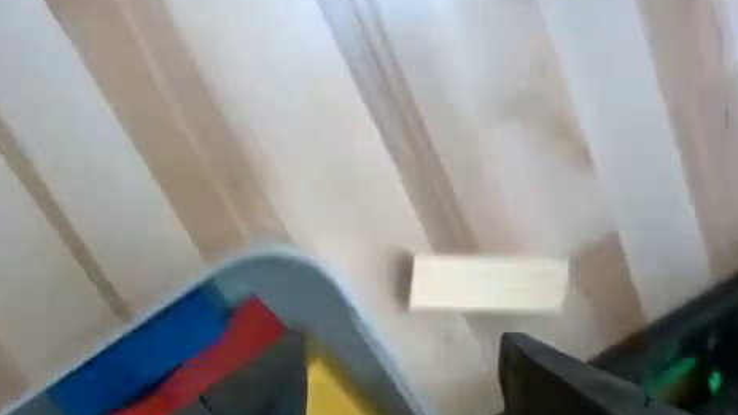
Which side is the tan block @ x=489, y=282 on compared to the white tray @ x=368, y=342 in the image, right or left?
right
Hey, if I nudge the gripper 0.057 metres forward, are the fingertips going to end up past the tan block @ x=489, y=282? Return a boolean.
false
